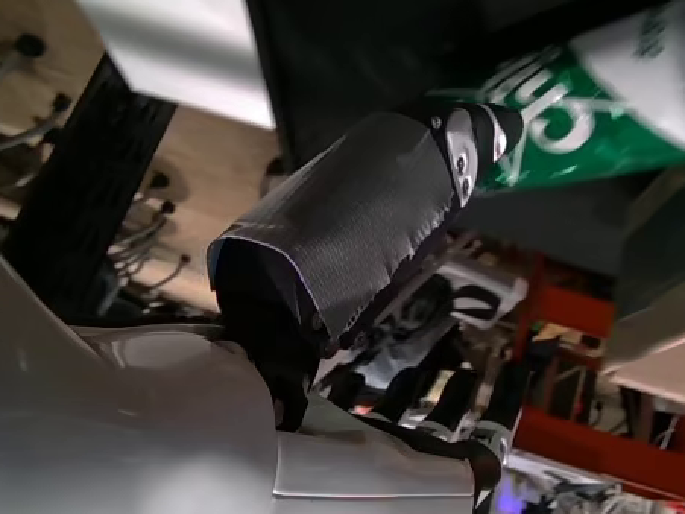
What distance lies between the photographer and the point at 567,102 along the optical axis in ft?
0.609

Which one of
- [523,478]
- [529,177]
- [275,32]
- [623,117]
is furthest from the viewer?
[523,478]

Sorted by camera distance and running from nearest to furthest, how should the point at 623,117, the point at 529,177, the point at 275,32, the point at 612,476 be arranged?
the point at 623,117
the point at 529,177
the point at 275,32
the point at 612,476

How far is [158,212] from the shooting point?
10.071ft

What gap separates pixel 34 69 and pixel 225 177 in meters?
0.713

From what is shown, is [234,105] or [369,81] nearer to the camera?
[369,81]

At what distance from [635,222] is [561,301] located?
1084mm

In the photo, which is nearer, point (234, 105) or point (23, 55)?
point (234, 105)

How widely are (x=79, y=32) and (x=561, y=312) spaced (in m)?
1.426

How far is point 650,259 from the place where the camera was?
245mm

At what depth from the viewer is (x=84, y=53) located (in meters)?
1.761

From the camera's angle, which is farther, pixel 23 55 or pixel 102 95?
pixel 23 55

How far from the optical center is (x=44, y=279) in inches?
13.42

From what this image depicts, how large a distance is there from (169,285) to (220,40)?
444.2cm

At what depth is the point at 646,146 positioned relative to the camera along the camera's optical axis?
0.575 feet

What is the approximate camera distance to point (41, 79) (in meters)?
2.017

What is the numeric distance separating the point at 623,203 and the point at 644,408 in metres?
1.533

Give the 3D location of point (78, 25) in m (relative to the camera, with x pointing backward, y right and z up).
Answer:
(-1.629, -0.684, 0.604)

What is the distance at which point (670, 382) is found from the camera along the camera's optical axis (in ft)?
0.915

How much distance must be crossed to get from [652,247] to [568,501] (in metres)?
1.457

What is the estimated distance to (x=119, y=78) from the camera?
36.7 centimetres

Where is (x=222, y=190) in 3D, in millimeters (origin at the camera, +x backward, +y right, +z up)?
(-2529, -486, 271)

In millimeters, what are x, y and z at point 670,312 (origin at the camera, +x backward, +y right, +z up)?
(-208, 119, -20)
